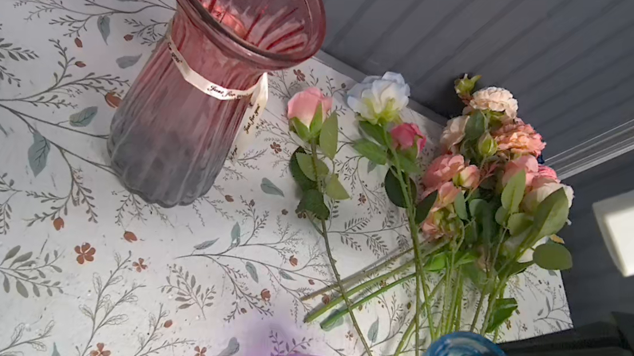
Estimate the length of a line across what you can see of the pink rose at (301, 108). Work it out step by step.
Real span ≈ 5.3 cm
Edges: (287, 116), (327, 96)
Span in pixels = √((327 − 287)² + (116 − 96)²) = 45 px
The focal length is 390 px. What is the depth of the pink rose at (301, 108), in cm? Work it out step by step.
Distance = focal length × real span / span in pixels = 390 × 5.3 / 45 = 45.9 cm
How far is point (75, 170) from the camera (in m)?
0.34
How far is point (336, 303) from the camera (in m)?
0.44
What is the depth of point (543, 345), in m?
0.21
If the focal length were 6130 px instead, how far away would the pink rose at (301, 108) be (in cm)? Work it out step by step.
Distance = focal length × real span / span in pixels = 6130 × 5.3 / 45 = 722.0 cm
